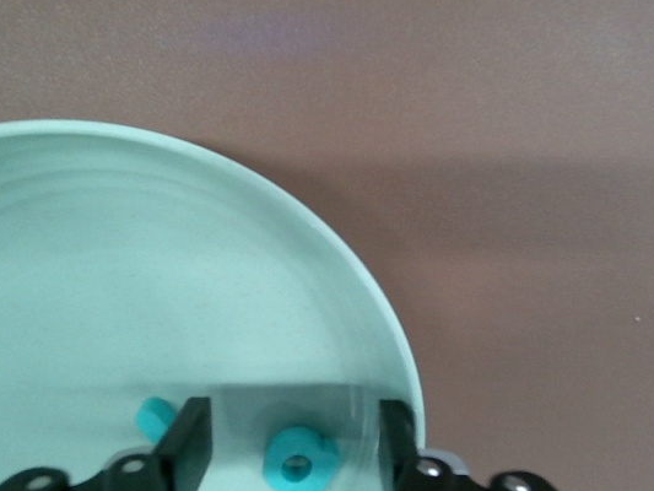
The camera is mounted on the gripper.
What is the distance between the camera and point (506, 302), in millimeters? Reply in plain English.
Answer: In this image, the depth of point (506, 302) is roughly 163 mm.
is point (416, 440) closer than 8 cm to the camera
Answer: nope
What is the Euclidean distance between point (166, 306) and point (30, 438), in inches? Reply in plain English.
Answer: Straight-line distance, point (166, 306) to point (30, 438): 2.8 in.
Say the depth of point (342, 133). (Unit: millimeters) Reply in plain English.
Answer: The depth of point (342, 133) is 149 mm.
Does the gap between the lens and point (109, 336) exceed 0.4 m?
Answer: nope
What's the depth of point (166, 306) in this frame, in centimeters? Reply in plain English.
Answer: Point (166, 306) sits 15.4 cm from the camera.
